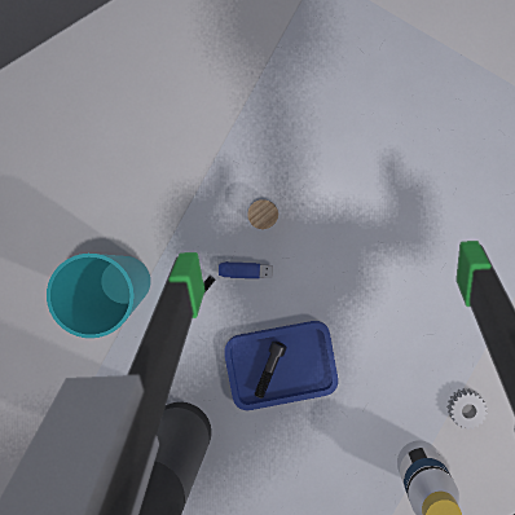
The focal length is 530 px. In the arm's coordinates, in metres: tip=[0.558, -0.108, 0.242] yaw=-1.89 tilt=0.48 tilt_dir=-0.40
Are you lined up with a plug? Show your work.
Plug: pixel (245, 271)
Spot straight below the gripper: (312, 227)
Offset right in the image ~ -0.064 m
Offset up in the image ~ -0.037 m
Image right, in the arm's axes = (cos(yaw), sin(yaw)) = (cos(-1.89), sin(-1.89)) = (-0.314, -0.949)
Image up, in the arm's axes = (-sin(yaw), cos(yaw)) = (0.949, -0.314)
Move = offset right * image right + offset up * image up = -0.064 * (-0.314, -0.949) + (-0.037) * (0.949, -0.314) = (-0.015, 0.072) m
Target = tip + move = (0.558, -0.108) + (-0.015, 0.072) = (0.543, -0.036) m
Length of the move = sqrt((-0.015)**2 + 0.072**2) = 0.074 m
Lined up (within 0.02 m)? 0.074 >= 0.02, so no
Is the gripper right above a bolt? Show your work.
Bolt: pixel (269, 368)
Spot straight below the gripper: (312, 227)
Offset right in the image ~ -0.045 m
Offset up in the image ~ -0.128 m
Image right, in the arm's axes = (cos(yaw), sin(yaw)) = (cos(-1.89), sin(-1.89)) = (-0.314, -0.949)
Image up, in the arm's axes = (-sin(yaw), cos(yaw)) = (0.949, -0.314)
Move = offset right * image right + offset up * image up = -0.045 * (-0.314, -0.949) + (-0.128) * (0.949, -0.314) = (-0.107, 0.083) m
Target = tip + move = (0.558, -0.108) + (-0.107, 0.083) = (0.451, -0.025) m
Length of the move = sqrt((-0.107)**2 + 0.083**2) = 0.135 m
Lined up (within 0.02 m)? 0.135 >= 0.02, so no
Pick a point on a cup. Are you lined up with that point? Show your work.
Cup: pixel (96, 293)
Spot straight below the gripper: (312, 227)
Offset right in the image ~ -0.197 m
Offset up in the image ~ -0.050 m
Image right, in the arm's axes = (cos(yaw), sin(yaw)) = (cos(-1.89), sin(-1.89)) = (-0.314, -0.949)
Image up, in the arm's axes = (-sin(yaw), cos(yaw)) = (0.949, -0.314)
Move = offset right * image right + offset up * image up = -0.197 * (-0.314, -0.949) + (-0.050) * (0.949, -0.314) = (0.014, 0.203) m
Target = tip + move = (0.558, -0.108) + (0.014, 0.203) = (0.572, 0.095) m
Length of the move = sqrt(0.014**2 + 0.203**2) = 0.203 m
Lined up (within 0.02 m)? 0.203 >= 0.02, so no
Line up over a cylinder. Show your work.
Cylinder: pixel (263, 214)
Spot straight below the gripper: (312, 227)
Offset right in the image ~ -0.044 m
Offset up in the image ~ 0.015 m
Image right, in the arm's axes = (cos(yaw), sin(yaw)) = (cos(-1.89), sin(-1.89)) = (-0.314, -0.949)
Image up, in the arm's axes = (-sin(yaw), cos(yaw)) = (0.949, -0.314)
Move = offset right * image right + offset up * image up = -0.044 * (-0.314, -0.949) + 0.015 * (0.949, -0.314) = (0.028, 0.037) m
Target = tip + move = (0.558, -0.108) + (0.028, 0.037) = (0.586, -0.071) m
Length of the move = sqrt(0.028**2 + 0.037**2) = 0.046 m
Lined up before the move (within 0.02 m)? 0.046 >= 0.02, so no
